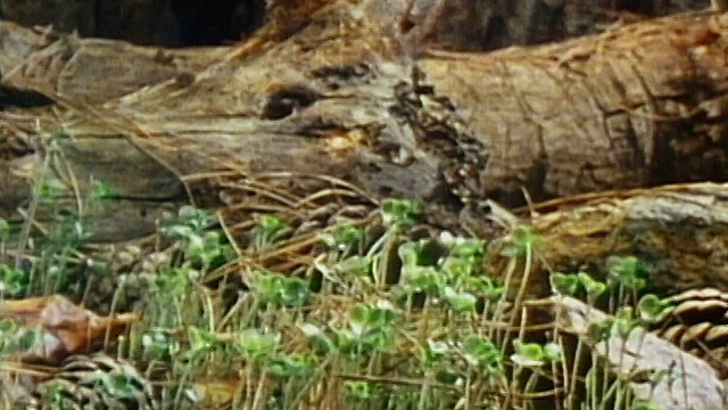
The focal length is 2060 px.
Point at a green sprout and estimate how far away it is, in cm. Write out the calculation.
Location: (280, 289)
Opposite edges: (251, 283), (309, 296)
Apparent span = sqrt((309 - 251)**2 + (296 - 283)**2) = 59 px
Actual span ~ 1.8 cm
Distance from the camera = focal length * actual span / apparent span = 2060 * 1.8 / 59 = 62.8 cm
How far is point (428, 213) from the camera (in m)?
0.645
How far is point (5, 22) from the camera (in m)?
0.668
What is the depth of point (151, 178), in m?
0.656
